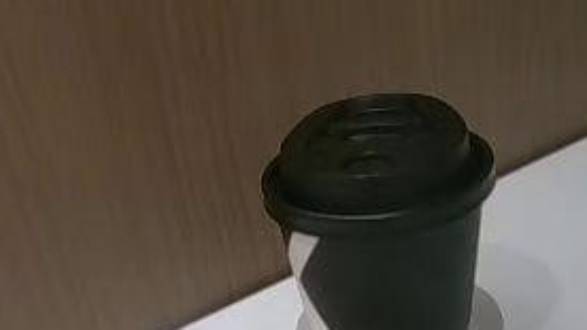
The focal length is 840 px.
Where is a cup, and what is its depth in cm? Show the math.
Position in the image: (379, 179)
Edge pixels: (282, 226), (475, 259)
Size in pixels = sqrt((475 - 282)^2 + (259 - 226)^2) = 196 px
Real size: about 7.5 cm
Distance = focal length * real size / size in pixels = 840 * 7.5 / 196 = 32.1 cm
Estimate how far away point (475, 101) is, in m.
0.473
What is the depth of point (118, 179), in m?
0.393
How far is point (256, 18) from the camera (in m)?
0.393
